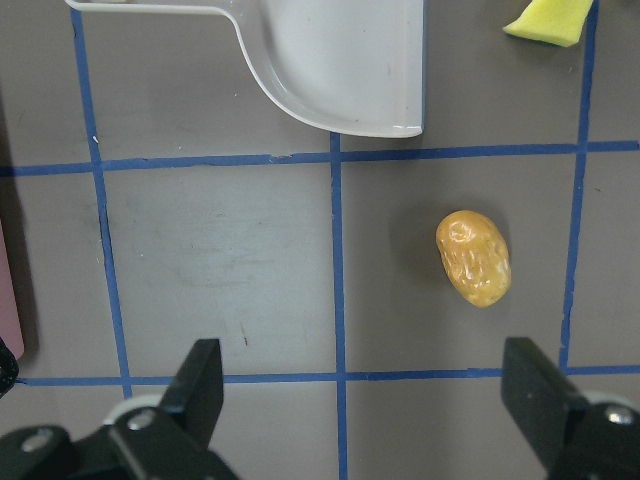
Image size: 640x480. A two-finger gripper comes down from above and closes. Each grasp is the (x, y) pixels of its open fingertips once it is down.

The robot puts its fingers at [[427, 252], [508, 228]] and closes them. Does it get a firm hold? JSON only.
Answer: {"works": true}

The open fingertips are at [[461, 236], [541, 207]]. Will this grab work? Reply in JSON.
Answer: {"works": false, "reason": "finger_hits_object"}

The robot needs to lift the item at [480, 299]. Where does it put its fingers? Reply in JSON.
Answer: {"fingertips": [[432, 267], [512, 244]]}

